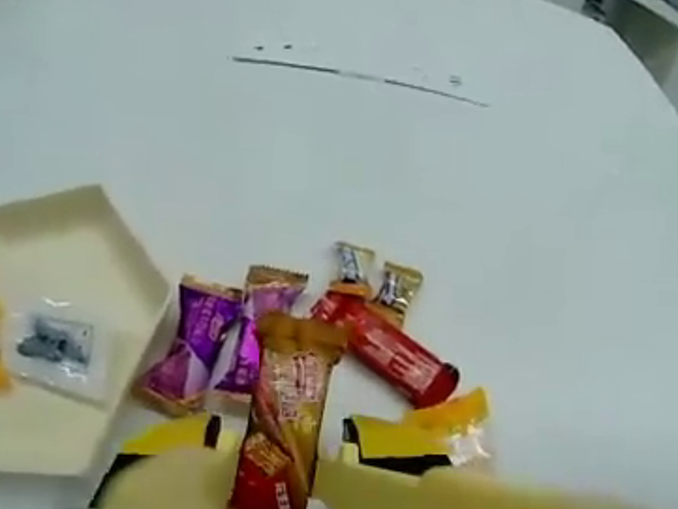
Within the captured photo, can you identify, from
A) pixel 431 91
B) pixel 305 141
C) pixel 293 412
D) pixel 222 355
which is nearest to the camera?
pixel 293 412

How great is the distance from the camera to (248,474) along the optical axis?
0.106 m

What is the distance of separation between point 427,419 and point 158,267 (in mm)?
173

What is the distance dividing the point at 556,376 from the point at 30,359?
1.105ft

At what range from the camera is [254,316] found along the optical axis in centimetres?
21.4

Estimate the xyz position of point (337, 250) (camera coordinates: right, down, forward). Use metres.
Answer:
(-0.001, -0.002, 0.268)

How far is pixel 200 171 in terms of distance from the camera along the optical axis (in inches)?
11.86

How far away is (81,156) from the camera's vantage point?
30.3 cm

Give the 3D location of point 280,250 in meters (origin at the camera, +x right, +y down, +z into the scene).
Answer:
(-0.039, -0.002, 0.265)

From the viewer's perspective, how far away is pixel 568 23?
64.7 cm

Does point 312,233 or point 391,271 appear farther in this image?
point 312,233

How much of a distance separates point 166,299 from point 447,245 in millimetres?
193

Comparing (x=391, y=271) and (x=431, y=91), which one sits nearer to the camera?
(x=391, y=271)

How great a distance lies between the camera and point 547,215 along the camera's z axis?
0.309 meters

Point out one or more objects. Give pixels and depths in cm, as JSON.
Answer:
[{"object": "white round tabletop", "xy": [440, 192], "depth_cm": 30.9}]

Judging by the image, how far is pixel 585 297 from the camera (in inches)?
10.43

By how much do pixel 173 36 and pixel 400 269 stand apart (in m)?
0.442

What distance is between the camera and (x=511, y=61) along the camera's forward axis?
0.473 metres
